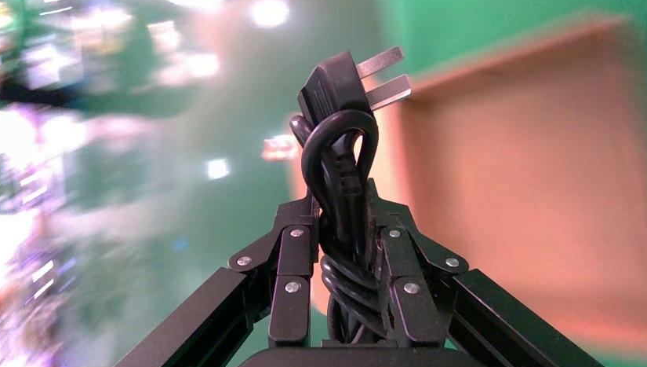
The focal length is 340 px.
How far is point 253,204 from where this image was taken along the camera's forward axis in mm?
635

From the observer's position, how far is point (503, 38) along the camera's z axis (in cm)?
33.1

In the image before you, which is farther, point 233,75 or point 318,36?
point 233,75

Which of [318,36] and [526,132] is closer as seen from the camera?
[526,132]

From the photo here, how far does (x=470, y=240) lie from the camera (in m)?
0.358

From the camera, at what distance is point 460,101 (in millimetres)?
359

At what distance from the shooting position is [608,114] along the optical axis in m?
0.278

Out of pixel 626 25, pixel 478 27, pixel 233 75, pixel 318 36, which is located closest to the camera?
pixel 626 25

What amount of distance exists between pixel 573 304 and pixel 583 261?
4.0cm

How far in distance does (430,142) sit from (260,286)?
0.317 metres

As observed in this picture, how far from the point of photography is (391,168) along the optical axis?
41.1 cm

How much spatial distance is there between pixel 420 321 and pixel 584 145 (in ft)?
0.955

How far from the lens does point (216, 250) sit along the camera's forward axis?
0.737 meters

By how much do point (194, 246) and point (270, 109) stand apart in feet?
1.371

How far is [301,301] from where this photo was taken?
0.301ft

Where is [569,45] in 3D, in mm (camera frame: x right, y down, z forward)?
(212, -119, 294)

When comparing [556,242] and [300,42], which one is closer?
[556,242]

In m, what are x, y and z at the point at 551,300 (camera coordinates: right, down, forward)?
(0.209, 0.107, 0.310)

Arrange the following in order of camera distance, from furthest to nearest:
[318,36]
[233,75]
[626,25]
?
[233,75] > [318,36] > [626,25]

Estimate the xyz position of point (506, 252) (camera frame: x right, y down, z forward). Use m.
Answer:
(0.180, 0.068, 0.335)

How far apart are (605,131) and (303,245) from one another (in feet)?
0.972

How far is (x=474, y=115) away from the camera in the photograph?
350 mm

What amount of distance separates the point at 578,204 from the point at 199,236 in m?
0.721
